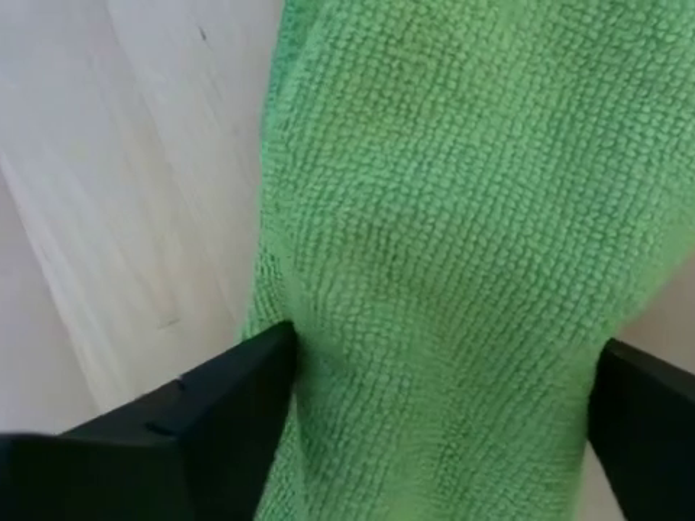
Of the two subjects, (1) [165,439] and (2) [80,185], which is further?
(2) [80,185]

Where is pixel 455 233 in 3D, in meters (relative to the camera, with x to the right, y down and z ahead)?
(0.020, -0.005, 0.085)

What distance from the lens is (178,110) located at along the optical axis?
122mm

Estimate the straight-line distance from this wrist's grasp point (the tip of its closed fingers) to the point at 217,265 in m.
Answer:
0.058

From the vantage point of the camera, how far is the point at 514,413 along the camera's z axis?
9.0cm

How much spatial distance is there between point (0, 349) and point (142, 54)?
0.089 metres

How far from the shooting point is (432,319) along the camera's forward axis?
0.090 meters

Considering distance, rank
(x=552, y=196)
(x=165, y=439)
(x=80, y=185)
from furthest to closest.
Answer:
1. (x=80, y=185)
2. (x=552, y=196)
3. (x=165, y=439)

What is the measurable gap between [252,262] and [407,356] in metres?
0.048

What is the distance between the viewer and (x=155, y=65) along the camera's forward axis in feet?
0.403

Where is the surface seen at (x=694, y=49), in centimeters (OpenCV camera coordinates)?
(6.1, -3.7, 7.7)

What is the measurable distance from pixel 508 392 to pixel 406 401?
0.020m

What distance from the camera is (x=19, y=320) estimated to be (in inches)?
5.34

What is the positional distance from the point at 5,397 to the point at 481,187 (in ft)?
0.459

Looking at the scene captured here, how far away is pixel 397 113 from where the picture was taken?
8.9cm

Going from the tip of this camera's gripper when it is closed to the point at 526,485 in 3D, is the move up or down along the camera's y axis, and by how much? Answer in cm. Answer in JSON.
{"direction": "down", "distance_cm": 2.7}

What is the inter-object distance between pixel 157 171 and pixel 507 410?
0.101 m

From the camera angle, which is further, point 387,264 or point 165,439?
point 387,264

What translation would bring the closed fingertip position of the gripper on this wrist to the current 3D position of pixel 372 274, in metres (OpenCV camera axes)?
(-0.016, -0.017, -0.019)

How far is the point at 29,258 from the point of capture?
134 mm

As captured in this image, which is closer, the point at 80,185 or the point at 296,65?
the point at 296,65

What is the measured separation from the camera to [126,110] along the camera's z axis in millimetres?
125

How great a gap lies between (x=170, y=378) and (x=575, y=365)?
98mm

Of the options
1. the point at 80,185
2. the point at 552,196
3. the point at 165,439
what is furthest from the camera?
the point at 80,185

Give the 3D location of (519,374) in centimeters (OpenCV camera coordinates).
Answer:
(3.3, 2.2, 8.8)

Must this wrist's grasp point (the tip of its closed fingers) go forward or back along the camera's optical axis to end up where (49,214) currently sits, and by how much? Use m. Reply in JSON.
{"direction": "forward", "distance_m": 0.024}

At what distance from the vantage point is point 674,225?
81mm
